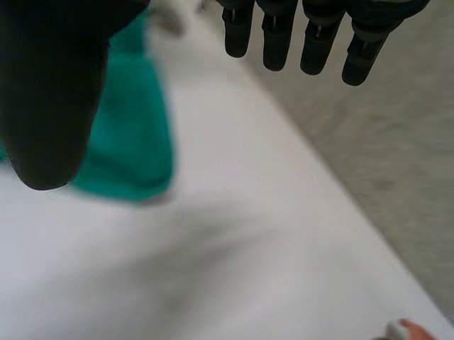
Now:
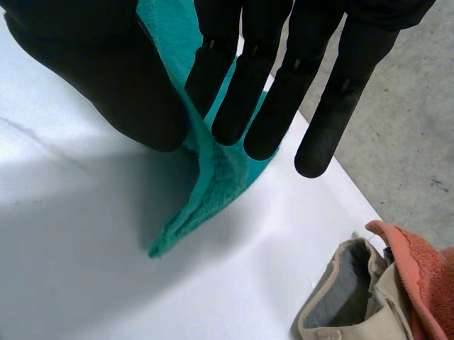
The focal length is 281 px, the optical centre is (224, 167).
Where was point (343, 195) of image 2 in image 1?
[383, 280]
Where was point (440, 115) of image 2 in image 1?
out of view
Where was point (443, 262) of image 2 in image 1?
out of view
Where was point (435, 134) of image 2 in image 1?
out of view
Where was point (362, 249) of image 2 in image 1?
out of view
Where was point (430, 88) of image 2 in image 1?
out of view
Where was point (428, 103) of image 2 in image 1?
out of view
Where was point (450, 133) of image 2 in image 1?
out of view
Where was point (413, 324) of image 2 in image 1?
out of view
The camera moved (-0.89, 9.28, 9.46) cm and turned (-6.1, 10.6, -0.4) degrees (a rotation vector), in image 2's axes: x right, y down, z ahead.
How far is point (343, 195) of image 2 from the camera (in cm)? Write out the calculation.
In image 1: (383, 280)
Lens distortion: small
With the camera's turn undone = (383, 280) rotated by (6.1, -10.6, 0.4) degrees = (316, 240)
Shift in y = 240 - 195 = 45 px
Pixels from centre = 240 - 167 = 73 px
Depth = (focal length * move down - pixels from centre * move ahead) / shift = (281 * 9.28 - 73 * 9.46) / 45 = (2607.68 - 690.58) / 45 = 1917.1 / 45 = 42.6 cm
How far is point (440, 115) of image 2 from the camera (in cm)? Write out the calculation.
In image 1: out of view, so can't triangulate
Depth by eye: about 45.3 cm
